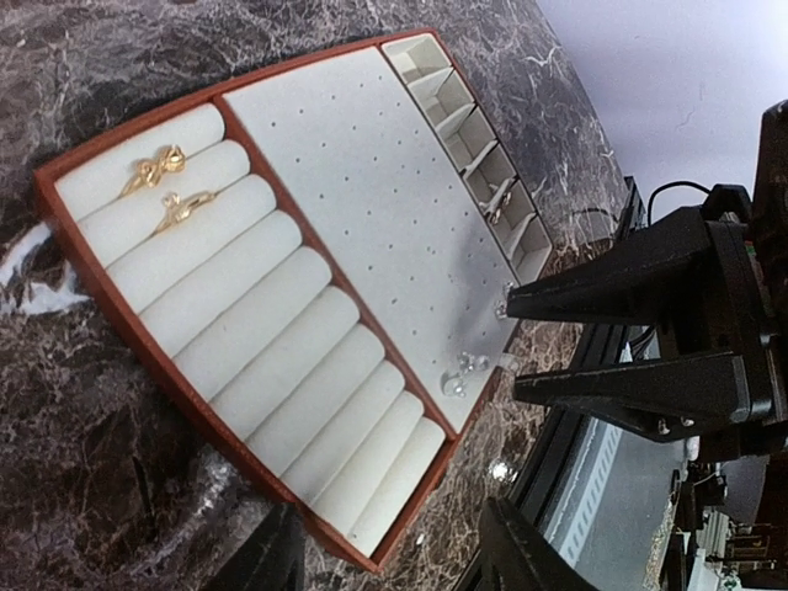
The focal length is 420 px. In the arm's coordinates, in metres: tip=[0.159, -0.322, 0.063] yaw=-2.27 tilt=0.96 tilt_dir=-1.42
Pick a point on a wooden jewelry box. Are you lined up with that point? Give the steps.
Wooden jewelry box: at (302, 239)
Going straight down, the gripper lands at: (318, 498)
Error right in the image ≈ -0.007 m
Error up in the image ≈ 0.079 m
Image right, in the arm's axes = (cos(yaw), sin(yaw)) = (cos(-2.27), sin(-2.27)) = (-0.644, -0.765)
Image up, in the arm's axes = (-sin(yaw), cos(yaw)) = (0.765, -0.644)
Move = error right × image right + error up × image up = -0.007 × (-0.644, -0.765) + 0.079 × (0.765, -0.644) = (0.065, -0.046) m
Target = tip + move = (0.159, -0.322) + (0.065, -0.046) = (0.224, -0.368) m
Distance to move = √(0.065² + (-0.046)²) = 0.080 m
Lined up (within 0.02 m)? 0.080 ≥ 0.02, so no
